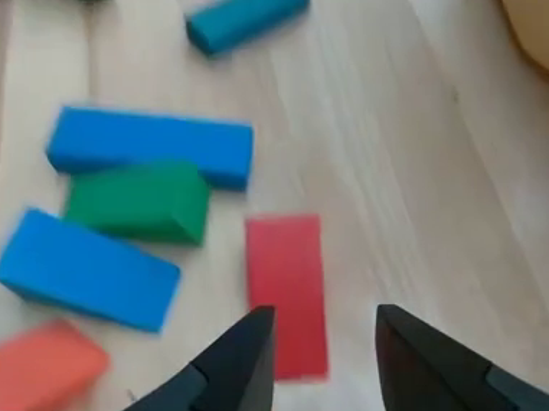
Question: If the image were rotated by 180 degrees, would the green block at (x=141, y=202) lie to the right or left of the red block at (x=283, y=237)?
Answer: right

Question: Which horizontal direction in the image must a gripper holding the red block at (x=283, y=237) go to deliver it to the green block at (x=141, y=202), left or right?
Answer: left

